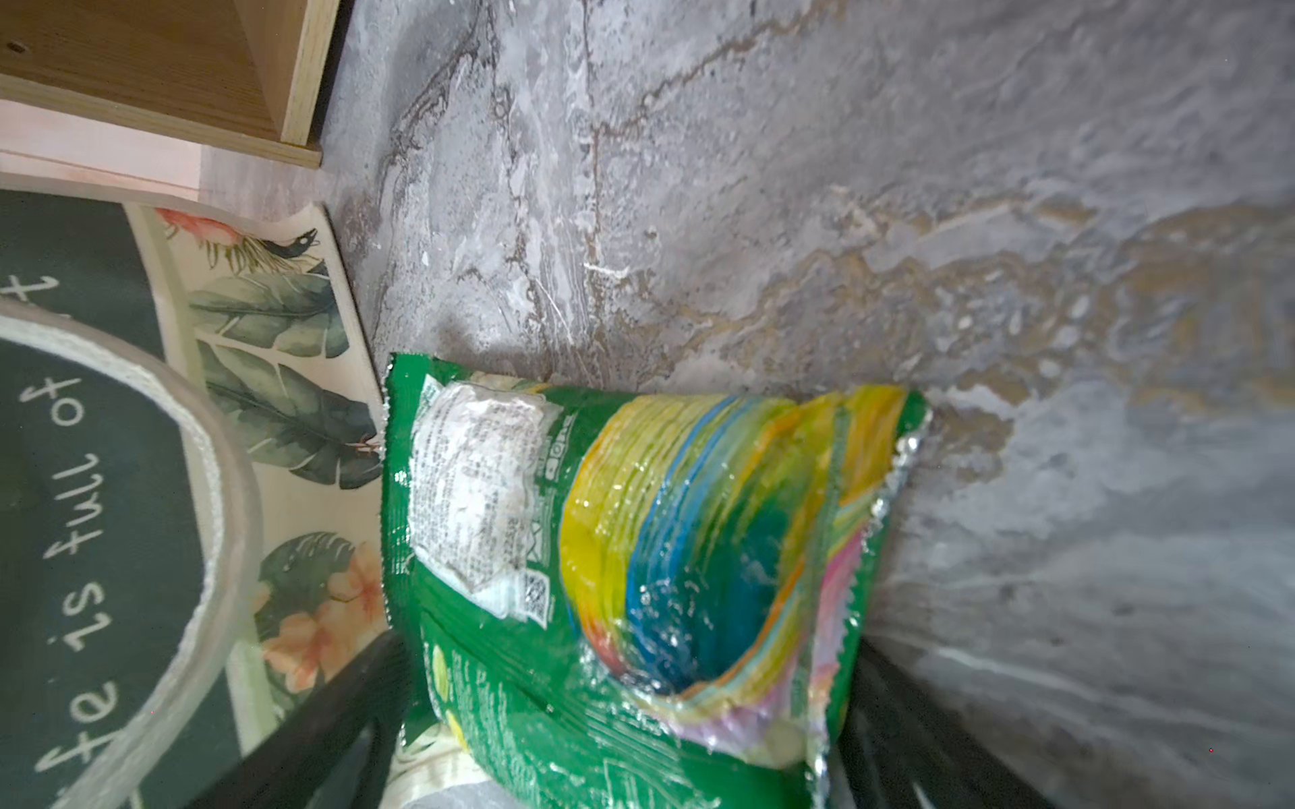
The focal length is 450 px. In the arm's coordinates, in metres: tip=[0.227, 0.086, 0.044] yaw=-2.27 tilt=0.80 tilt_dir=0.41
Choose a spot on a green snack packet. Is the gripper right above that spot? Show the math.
Green snack packet: pixel (630, 524)
Where the gripper would land: (610, 655)
Offset right in the image ≈ 0.003 m
Offset up in the image ≈ 0.026 m
Image right, in the arm's axes = (cos(yaw), sin(yaw)) = (cos(-2.27), sin(-2.27)) = (-0.644, -0.765)
Image up, in the arm's axes = (-sin(yaw), cos(yaw)) = (0.765, -0.644)
Move = offset right × image right + offset up × image up = 0.003 × (-0.644, -0.765) + 0.026 × (0.765, -0.644) = (0.018, -0.019) m
New position = tip + move = (0.227, 0.086) + (0.018, -0.019) = (0.245, 0.067) m
Distance to move = √(0.018² + (-0.019)²) = 0.026 m
Lined up (within 0.02 m)? 0.026 ≥ 0.02, so no
